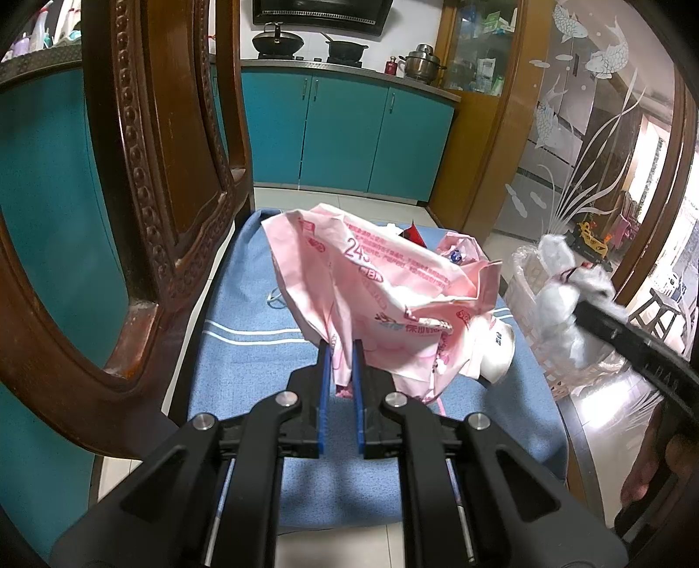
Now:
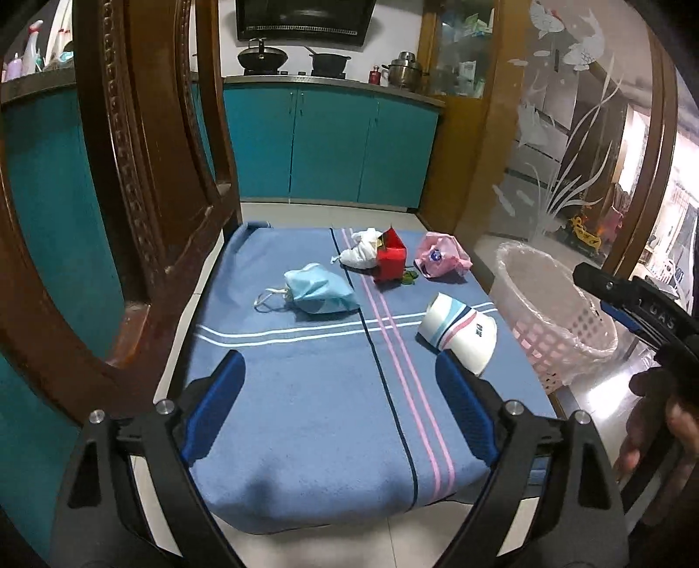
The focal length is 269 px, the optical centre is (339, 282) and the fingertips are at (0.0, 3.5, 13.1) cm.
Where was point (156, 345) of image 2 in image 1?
[163, 349]
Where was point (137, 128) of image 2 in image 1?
[149, 104]
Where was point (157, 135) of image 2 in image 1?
[170, 114]
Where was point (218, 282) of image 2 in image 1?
[229, 274]
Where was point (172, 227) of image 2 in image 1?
[183, 216]
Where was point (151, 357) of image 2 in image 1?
[158, 363]
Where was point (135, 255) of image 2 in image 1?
[141, 247]
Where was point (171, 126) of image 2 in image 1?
[185, 106]
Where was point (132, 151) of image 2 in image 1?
[142, 130]
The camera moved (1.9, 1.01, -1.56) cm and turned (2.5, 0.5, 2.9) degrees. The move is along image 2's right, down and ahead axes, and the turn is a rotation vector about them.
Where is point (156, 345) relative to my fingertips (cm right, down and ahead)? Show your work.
In image 1: (163, 349)
Lens distortion: large, but it has little effect on this depth
With the camera's turn undone = (163, 349) rotated by (-2.5, -0.5, -2.9) degrees = (161, 371)
Shift in y = 371 - 345 = 26 px
Pixels from centre = 371 - 282 = 89 px
Depth = (focal length * move down - pixels from centre * move ahead) / shift = (269 * 1.01 - 89 * (-1.56)) / 26 = (271.69 - (-138.84)) / 26 = 410.53 / 26 = 15.8 cm
Right of the camera ≈ -13.2 cm
Down from the camera ≈ 4.6 cm
From the fingertips = (right, down, depth) - fingertips = (-13.2, 4.6, 15.8) - (0.0, 3.5, 13.1) = (-13.2, 1.1, 2.7) cm
Between the fingers? no
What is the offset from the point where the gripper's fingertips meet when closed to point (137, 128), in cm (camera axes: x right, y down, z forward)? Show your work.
In image 1: (149, 104)
Lens distortion: too large to triangulate
Estimated depth ≈ 13.4 cm
Right of the camera ≈ -15.2 cm
Down from the camera ≈ -11.6 cm
From the fingertips = (right, down, depth) - fingertips = (-15.2, -11.6, 13.4) - (0.0, 3.5, 13.1) = (-15.2, -15.1, 0.3) cm
Between the fingers? no
